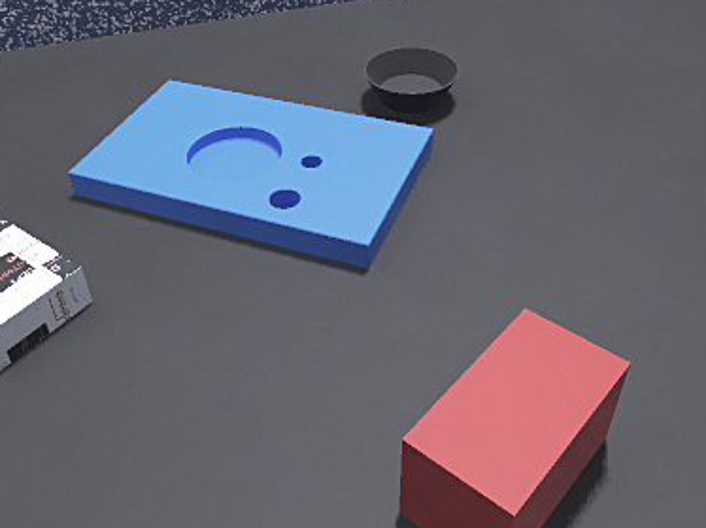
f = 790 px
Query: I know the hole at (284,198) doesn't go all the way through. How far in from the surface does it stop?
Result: 1.0 cm.
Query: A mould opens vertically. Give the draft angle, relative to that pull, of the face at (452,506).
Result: 0 deg.
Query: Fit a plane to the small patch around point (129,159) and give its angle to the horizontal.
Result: 0 deg.
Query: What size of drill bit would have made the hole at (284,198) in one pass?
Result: 1.5 cm.
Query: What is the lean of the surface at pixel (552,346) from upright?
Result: 90 deg.
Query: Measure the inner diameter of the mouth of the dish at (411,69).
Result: 5.0 cm.
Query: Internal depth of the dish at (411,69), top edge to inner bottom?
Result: 1.3 cm.
